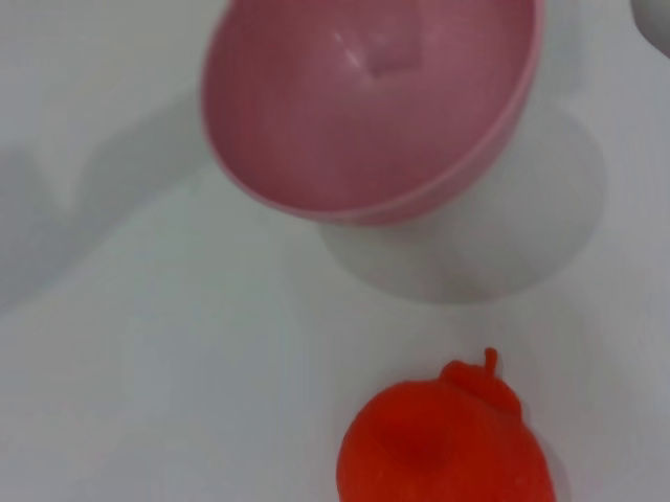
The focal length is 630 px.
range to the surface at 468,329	0.309 m
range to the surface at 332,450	0.294 m
